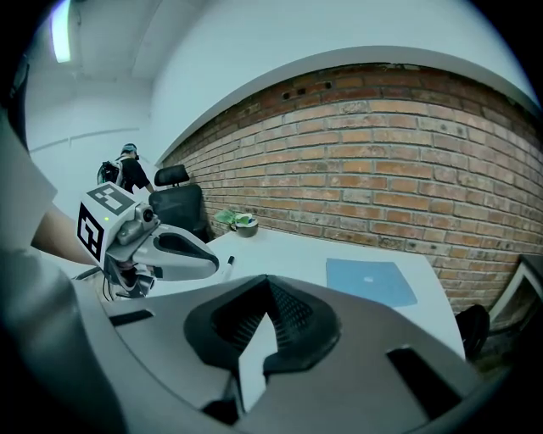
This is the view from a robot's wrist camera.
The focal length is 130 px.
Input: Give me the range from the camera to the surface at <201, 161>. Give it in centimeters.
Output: Around 101 cm.
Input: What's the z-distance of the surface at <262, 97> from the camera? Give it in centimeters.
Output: That's 54 cm.
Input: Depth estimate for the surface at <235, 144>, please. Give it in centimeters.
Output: Maybe 73 cm.
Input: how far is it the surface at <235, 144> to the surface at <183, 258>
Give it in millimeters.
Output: They're about 778 mm apart.
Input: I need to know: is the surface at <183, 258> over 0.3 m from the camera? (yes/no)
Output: no
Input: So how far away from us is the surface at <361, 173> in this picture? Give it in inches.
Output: Maybe 17 in.
